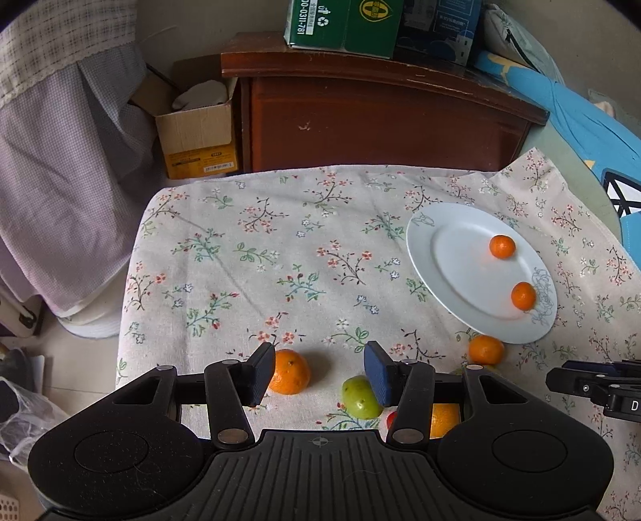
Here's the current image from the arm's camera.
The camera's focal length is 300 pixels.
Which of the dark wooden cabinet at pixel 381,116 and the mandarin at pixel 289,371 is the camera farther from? dark wooden cabinet
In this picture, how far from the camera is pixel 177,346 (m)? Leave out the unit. 0.215
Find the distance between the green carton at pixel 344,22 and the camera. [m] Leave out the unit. 0.224
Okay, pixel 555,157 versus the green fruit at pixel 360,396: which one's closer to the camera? green fruit at pixel 360,396
